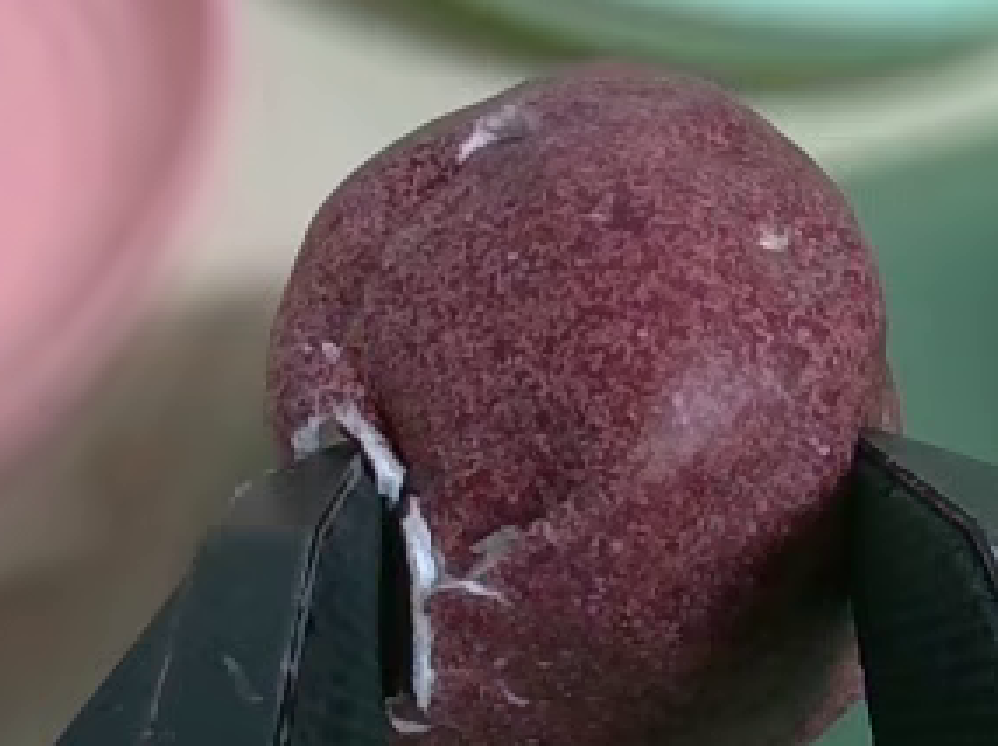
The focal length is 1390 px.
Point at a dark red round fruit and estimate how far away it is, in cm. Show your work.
Position in the image: (583, 306)
Edges: (404, 518), (884, 342)
Apparent size = √((884 - 404)² + (518 - 342)²) = 511 px
True size ≈ 4.0 cm
Distance = focal length × true size / apparent size = 1390 × 4.0 / 511 = 10.9 cm
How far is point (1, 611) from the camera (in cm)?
13.8
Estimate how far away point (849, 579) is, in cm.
10.4
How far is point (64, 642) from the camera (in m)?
0.134
